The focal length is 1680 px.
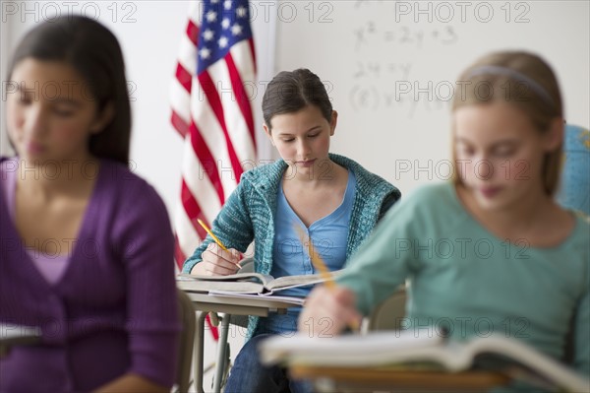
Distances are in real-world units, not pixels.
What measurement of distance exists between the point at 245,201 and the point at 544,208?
8.31ft

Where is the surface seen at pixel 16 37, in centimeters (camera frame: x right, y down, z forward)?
(-144, -82, 870)

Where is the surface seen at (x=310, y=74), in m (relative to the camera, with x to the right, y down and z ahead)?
(0.05, -0.40, 5.48)

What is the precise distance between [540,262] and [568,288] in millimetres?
65

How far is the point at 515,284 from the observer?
2.86 m

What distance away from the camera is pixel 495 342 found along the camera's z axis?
85.5 inches

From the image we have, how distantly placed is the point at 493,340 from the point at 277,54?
6272 mm

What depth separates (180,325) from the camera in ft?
9.33

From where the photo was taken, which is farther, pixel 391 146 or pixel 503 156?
pixel 391 146

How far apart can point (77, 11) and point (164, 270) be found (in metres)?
6.12

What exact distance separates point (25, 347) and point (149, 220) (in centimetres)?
29

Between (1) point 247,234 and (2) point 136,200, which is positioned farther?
(1) point 247,234

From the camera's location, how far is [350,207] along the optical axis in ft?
17.4

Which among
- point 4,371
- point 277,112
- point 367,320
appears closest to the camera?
point 4,371

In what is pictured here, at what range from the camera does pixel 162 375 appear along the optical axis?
2.71 m

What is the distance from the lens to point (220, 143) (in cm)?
829

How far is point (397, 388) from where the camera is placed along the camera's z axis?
7.14ft

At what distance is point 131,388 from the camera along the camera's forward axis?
104 inches

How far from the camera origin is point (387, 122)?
822 cm

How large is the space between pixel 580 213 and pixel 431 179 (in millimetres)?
4821

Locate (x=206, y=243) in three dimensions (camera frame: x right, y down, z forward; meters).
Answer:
(-0.29, 0.15, 5.49)

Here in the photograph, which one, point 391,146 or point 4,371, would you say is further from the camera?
point 391,146

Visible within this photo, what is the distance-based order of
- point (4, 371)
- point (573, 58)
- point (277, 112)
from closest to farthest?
point (4, 371), point (277, 112), point (573, 58)
